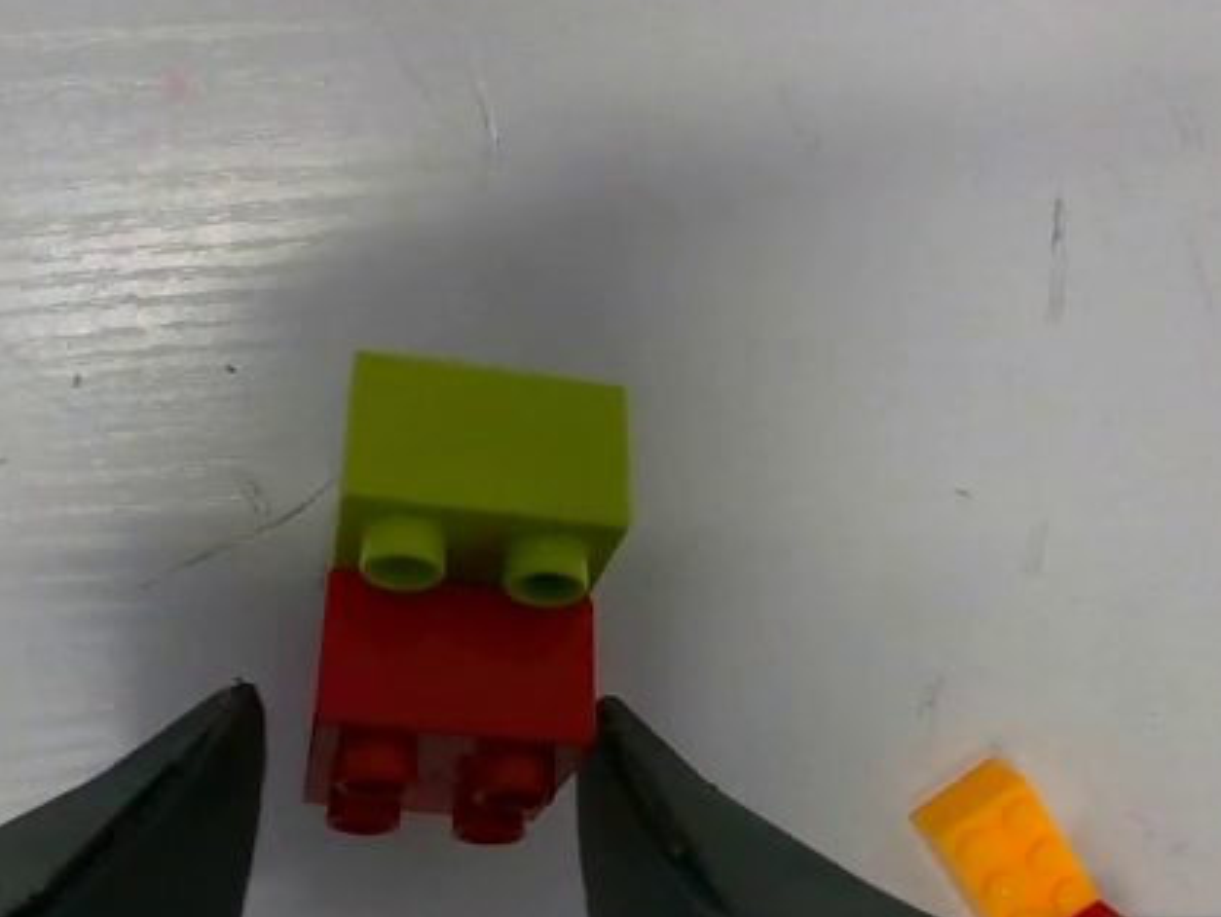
Q: Give me the width of the red lego @ (454, 690), please. Answer in cm. Roughly is fine.
A: About 3 centimetres
Q: Please identify which of the orange brick and the red lego @ (454, 690) is nearest the camera.
A: The red lego
